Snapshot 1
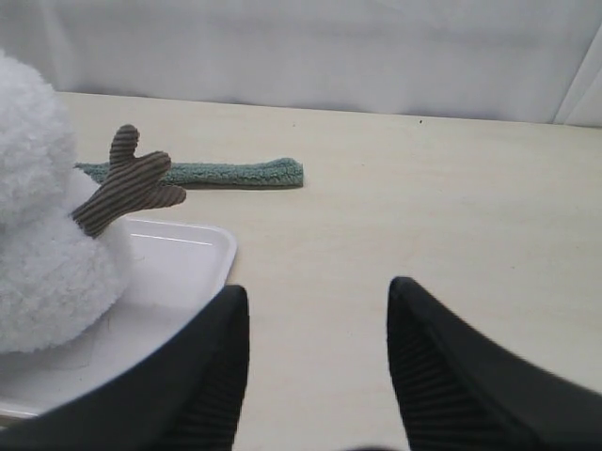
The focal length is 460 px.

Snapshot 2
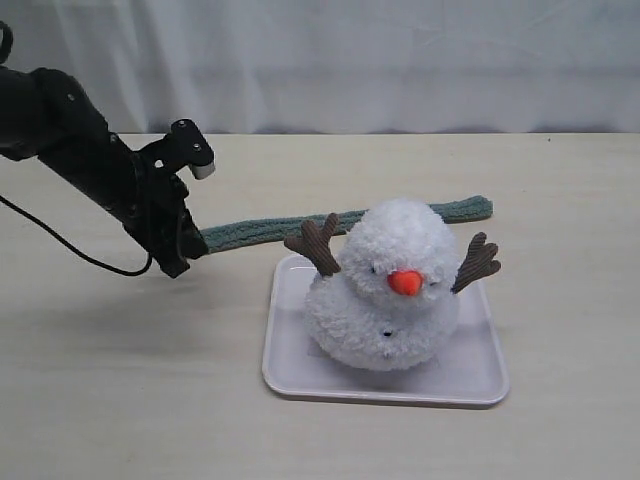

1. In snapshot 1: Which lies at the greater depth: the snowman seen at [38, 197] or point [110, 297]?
point [110, 297]
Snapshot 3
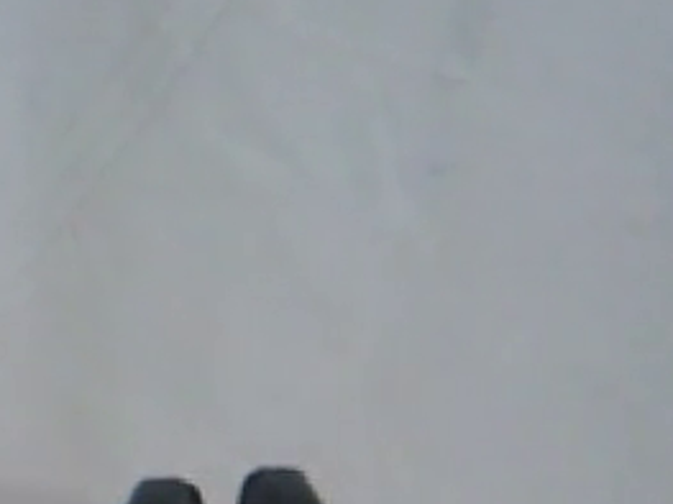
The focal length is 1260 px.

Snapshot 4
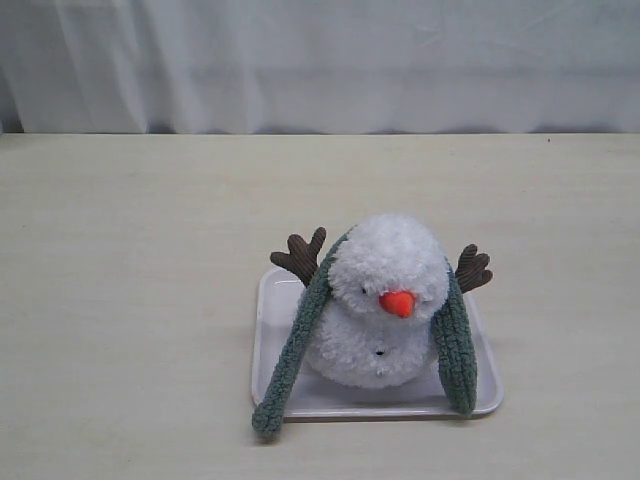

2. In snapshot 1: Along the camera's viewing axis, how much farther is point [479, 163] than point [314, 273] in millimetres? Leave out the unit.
198
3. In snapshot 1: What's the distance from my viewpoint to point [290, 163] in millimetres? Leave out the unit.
543
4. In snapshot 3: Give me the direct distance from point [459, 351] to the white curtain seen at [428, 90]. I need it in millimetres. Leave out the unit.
155
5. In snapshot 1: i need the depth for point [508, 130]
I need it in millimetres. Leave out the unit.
711
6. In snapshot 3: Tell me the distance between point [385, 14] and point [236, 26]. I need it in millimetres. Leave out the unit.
87
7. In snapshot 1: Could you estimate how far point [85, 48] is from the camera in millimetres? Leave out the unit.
677
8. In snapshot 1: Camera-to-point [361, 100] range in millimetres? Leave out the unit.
709
